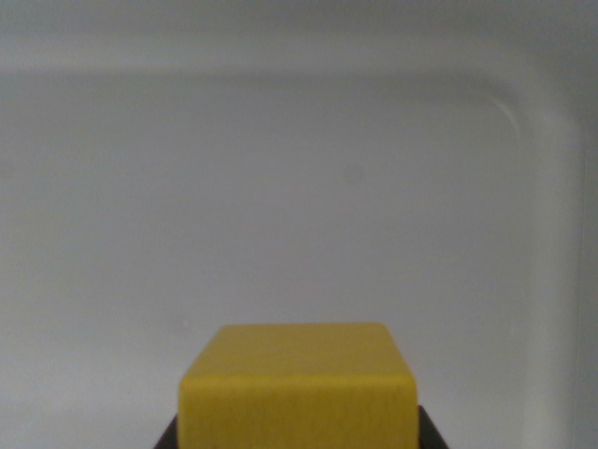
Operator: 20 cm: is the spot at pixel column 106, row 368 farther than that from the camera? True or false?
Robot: true
